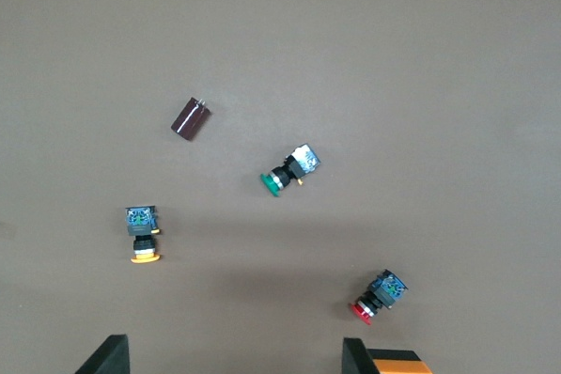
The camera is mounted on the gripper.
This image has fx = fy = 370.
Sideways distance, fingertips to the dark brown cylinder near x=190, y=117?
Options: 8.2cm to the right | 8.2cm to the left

8.2cm to the left

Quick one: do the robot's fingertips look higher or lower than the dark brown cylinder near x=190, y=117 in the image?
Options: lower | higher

lower

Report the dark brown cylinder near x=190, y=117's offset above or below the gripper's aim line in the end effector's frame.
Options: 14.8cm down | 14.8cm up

14.8cm up

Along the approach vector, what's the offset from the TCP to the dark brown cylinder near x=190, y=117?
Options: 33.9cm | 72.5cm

33.9cm

